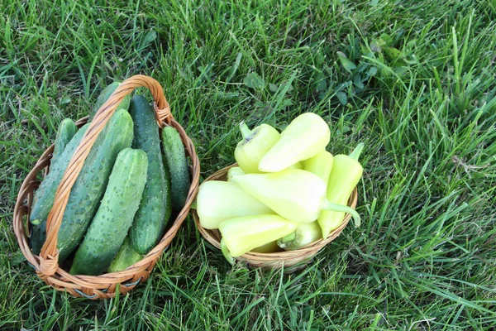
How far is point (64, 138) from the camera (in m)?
0.61
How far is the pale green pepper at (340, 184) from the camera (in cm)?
60.4
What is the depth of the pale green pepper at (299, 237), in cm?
58.5
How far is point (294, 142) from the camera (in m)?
0.58
